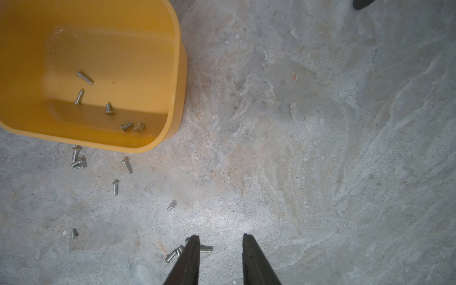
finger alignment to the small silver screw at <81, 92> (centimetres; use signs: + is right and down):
-22.0, -5.3
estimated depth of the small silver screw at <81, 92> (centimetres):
25.0
